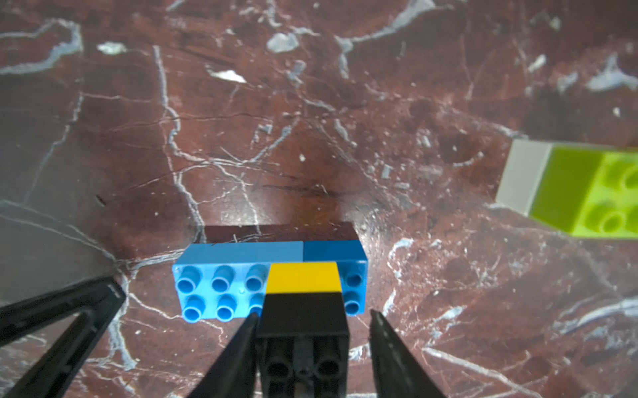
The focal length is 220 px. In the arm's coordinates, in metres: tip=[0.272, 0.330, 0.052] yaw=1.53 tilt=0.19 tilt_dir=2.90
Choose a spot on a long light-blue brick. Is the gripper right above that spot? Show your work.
Long light-blue brick: pixel (224, 272)
Where the gripper would land: (315, 322)
Offset right in the picture ~ -0.044 m
Offset up in the picture ~ 0.012 m
Picture right, in the arm's axes = (cos(yaw), sin(yaw)) = (cos(1.53), sin(1.53)) = (0.041, 0.999)
Picture up, in the arm's axes = (-sin(yaw), cos(yaw)) = (-0.999, 0.041)
Move = offset right * picture right + offset up * picture up = -0.044 * (0.041, 0.999) + 0.012 * (-0.999, 0.041) = (-0.014, -0.043) m
New position = tip + move = (0.272, 0.330) + (-0.014, -0.043) = (0.258, 0.287) m
Length of the move = sqrt((-0.014)**2 + (-0.043)**2) = 0.045 m
Lined up (within 0.02 m)? 0.045 >= 0.02, so no
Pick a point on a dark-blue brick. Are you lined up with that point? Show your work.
Dark-blue brick: pixel (332, 249)
Where the gripper would land: (315, 322)
Offset right in the picture ~ 0.009 m
Offset up in the picture ~ 0.016 m
Picture right, in the arm's axes = (cos(yaw), sin(yaw)) = (cos(1.53), sin(1.53)) = (0.041, 0.999)
Picture up, in the arm's axes = (-sin(yaw), cos(yaw)) = (-0.999, 0.041)
Move = offset right * picture right + offset up * picture up = 0.009 * (0.041, 0.999) + 0.016 * (-0.999, 0.041) = (-0.016, 0.010) m
New position = tip + move = (0.272, 0.330) + (-0.016, 0.010) = (0.256, 0.340) m
Length of the move = sqrt((-0.016)**2 + 0.010**2) = 0.019 m
Lined up (within 0.02 m)? 0.019 < 0.02, so yes
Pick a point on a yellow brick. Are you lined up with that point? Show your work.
Yellow brick: pixel (302, 277)
Where the gripper would land: (315, 322)
Offset right in the picture ~ -0.006 m
Offset up in the picture ~ 0.021 m
Picture right, in the arm's axes = (cos(yaw), sin(yaw)) = (cos(1.53), sin(1.53)) = (0.041, 0.999)
Picture up, in the arm's axes = (-sin(yaw), cos(yaw)) = (-0.999, 0.041)
Move = offset right * picture right + offset up * picture up = -0.006 * (0.041, 0.999) + 0.021 * (-0.999, 0.041) = (-0.021, -0.005) m
New position = tip + move = (0.272, 0.330) + (-0.021, -0.005) = (0.251, 0.325) m
Length of the move = sqrt((-0.021)**2 + (-0.005)**2) = 0.022 m
Lined up (within 0.02 m)? 0.022 >= 0.02, so no
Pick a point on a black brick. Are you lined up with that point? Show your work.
Black brick: pixel (303, 315)
Where the gripper would land: (315, 322)
Offset right in the picture ~ -0.005 m
Offset up in the picture ~ 0.018 m
Picture right, in the arm's axes = (cos(yaw), sin(yaw)) = (cos(1.53), sin(1.53)) = (0.041, 0.999)
Picture up, in the arm's axes = (-sin(yaw), cos(yaw)) = (-0.999, 0.041)
Move = offset right * picture right + offset up * picture up = -0.005 * (0.041, 0.999) + 0.018 * (-0.999, 0.041) = (-0.018, -0.004) m
New position = tip + move = (0.272, 0.330) + (-0.018, -0.004) = (0.254, 0.326) m
Length of the move = sqrt((-0.018)**2 + (-0.004)**2) = 0.018 m
Lined up (within 0.02 m)? 0.018 < 0.02, so yes
